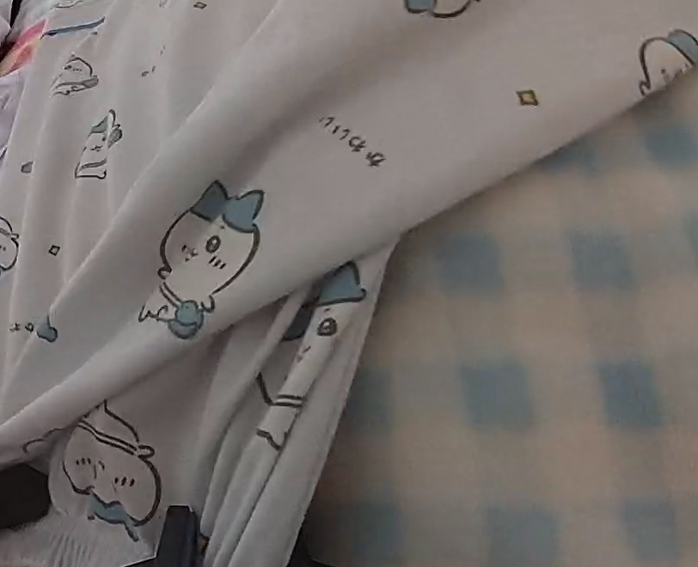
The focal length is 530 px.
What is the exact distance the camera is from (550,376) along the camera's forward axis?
0.341 feet

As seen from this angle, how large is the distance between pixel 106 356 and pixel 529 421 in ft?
0.338

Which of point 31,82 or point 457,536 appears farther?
point 31,82

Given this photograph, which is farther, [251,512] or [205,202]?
[205,202]

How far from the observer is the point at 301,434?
0.337 ft

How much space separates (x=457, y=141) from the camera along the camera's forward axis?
118 millimetres

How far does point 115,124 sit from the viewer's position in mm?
198

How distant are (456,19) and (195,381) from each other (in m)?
0.112

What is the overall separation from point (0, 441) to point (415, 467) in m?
0.120

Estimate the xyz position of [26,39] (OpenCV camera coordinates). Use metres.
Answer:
(-0.249, -0.223, 0.352)

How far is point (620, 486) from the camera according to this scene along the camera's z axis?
0.090 m

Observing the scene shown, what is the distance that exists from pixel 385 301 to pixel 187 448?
0.058m

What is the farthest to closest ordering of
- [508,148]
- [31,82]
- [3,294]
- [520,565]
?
[31,82] → [3,294] → [508,148] → [520,565]

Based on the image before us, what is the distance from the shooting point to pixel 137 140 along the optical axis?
18.4 centimetres

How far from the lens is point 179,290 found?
0.124 metres

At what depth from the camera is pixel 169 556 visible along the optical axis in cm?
8.6

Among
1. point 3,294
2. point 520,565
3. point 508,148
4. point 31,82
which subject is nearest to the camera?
point 520,565

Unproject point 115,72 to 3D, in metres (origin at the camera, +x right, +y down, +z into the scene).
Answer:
(-0.102, -0.105, 0.219)

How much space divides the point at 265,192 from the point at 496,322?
62 mm

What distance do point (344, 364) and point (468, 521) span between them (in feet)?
0.139

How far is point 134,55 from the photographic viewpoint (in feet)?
0.714

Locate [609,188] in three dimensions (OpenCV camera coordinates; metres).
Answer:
(0.062, -0.025, 0.113)

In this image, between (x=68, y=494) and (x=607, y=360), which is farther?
(x=68, y=494)
